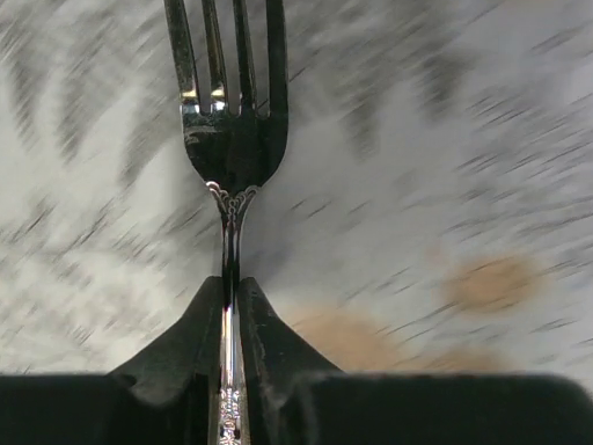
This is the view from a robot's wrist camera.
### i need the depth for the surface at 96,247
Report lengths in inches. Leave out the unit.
5.9

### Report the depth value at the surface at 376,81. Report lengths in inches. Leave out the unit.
4.7

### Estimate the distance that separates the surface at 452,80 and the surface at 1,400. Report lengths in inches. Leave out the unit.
4.4

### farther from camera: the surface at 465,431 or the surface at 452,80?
surface at 452,80

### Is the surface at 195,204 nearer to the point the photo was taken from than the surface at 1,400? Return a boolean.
False

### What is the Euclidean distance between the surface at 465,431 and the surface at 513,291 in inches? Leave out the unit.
4.8

